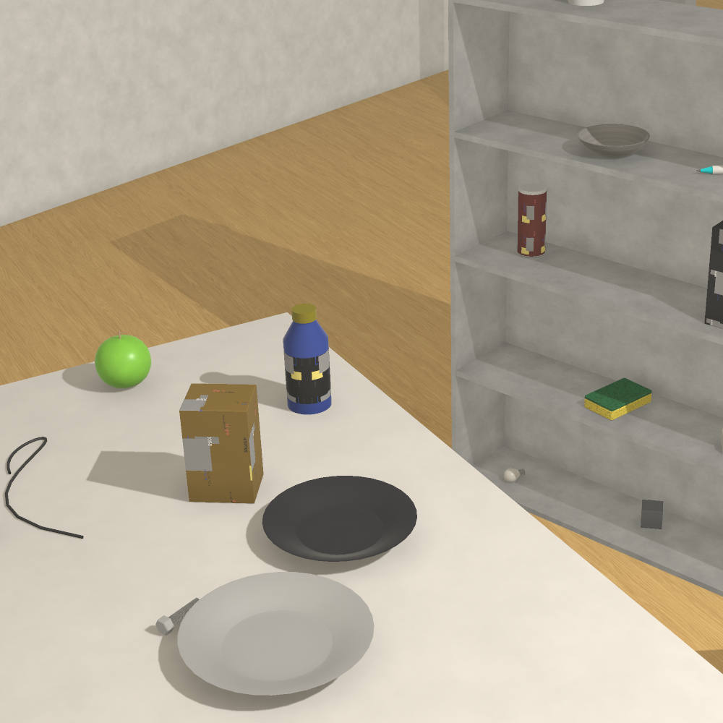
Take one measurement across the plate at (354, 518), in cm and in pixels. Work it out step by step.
Actual size: about 16.5 cm
Endpoints: (262, 518), (416, 518)
Apparent size = 416 - 262 = 154 px
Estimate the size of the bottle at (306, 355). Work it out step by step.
Actual size: about 14.0 cm
Endpoints: (303, 303), (310, 414)
Apparent size = sqrt((310 - 303)^2 + (414 - 303)^2) = 111 px
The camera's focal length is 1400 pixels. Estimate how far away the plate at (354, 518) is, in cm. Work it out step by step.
Distance from the camera = focal length * actual size / apparent size = 1400 * 16.5 / 154 = 150.0 cm
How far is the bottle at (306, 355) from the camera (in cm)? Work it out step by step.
Distance from the camera = focal length * actual size / apparent size = 1400 * 14.0 / 111 = 176.6 cm
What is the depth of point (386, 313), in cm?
367.4
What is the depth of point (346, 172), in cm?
466.3
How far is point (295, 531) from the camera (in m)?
1.51
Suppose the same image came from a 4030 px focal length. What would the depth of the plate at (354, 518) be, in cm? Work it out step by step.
Distance from the camera = focal length * actual size / apparent size = 4030 * 16.5 / 154 = 431.8 cm
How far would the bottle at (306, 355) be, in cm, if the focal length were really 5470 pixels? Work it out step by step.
Distance from the camera = focal length * actual size / apparent size = 5470 * 14.0 / 111 = 689.9 cm
